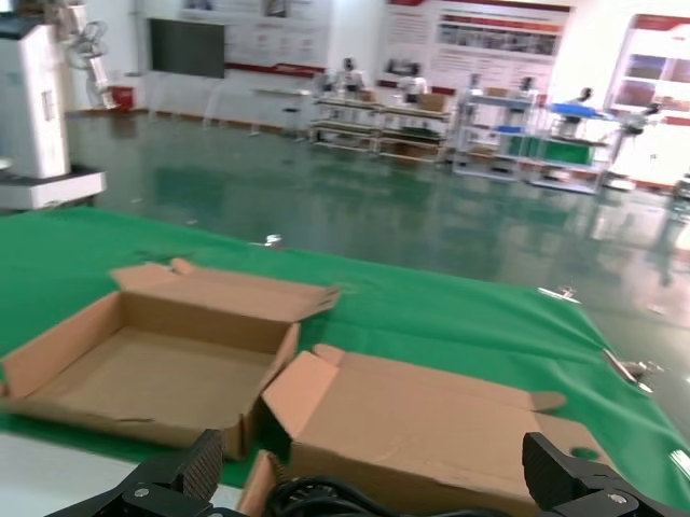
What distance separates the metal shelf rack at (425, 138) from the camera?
6.669 m
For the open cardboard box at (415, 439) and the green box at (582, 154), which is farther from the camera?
the green box
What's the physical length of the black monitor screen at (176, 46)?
1.262 m
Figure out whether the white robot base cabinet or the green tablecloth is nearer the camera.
the green tablecloth
